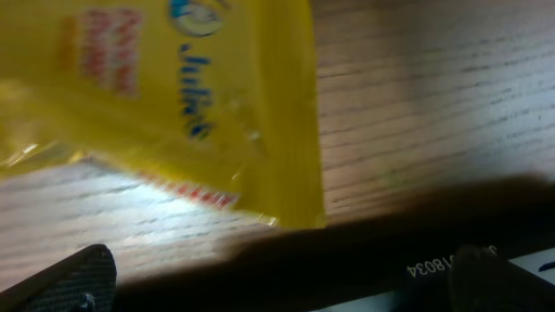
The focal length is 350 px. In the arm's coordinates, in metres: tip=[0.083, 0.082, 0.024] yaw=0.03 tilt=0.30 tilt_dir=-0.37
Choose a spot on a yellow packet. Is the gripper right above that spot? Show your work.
Yellow packet: pixel (156, 59)
Spot straight below the gripper: (247, 183)
Error right in the picture ≈ -0.021 m
Error up in the picture ≈ 0.057 m
Picture right, in the arm's axes = (cos(yaw), sin(yaw)) = (cos(0.03), sin(0.03)) = (1.000, 0.030)
Picture up, in the arm's axes = (-sin(yaw), cos(yaw)) = (-0.030, 1.000)
Move = error right × picture right + error up × picture up = -0.021 × (1.000, 0.030) + 0.057 × (-0.030, 1.000) = (-0.023, 0.056) m
Goal = tip + move = (0.083, 0.082) + (-0.023, 0.056) = (0.060, 0.138) m
Length of the move = √((-0.023)² + 0.056²) = 0.061 m
Lined up (within 0.02 m)? 0.061 ≥ 0.02, so no
